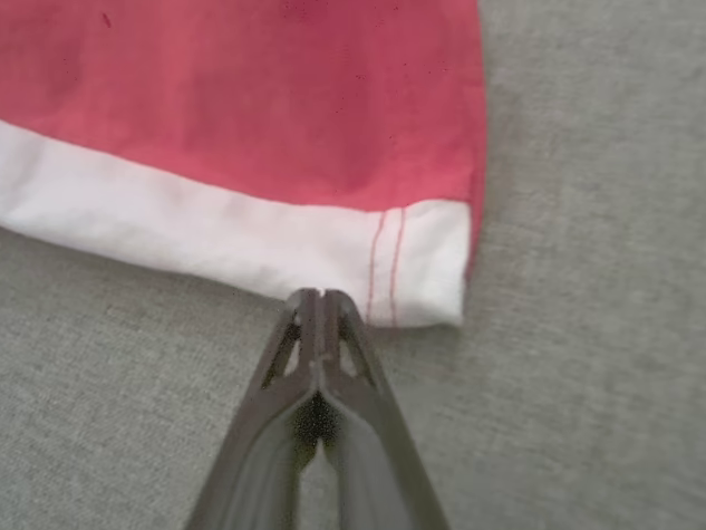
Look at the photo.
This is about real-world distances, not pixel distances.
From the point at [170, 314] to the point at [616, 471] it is 9 cm.
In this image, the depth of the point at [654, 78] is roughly 14 cm.
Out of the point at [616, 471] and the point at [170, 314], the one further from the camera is the point at [170, 314].
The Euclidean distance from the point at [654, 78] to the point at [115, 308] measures 14 cm.
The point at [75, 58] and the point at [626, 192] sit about 14 cm from each other.
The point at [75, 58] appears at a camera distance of 14 cm.
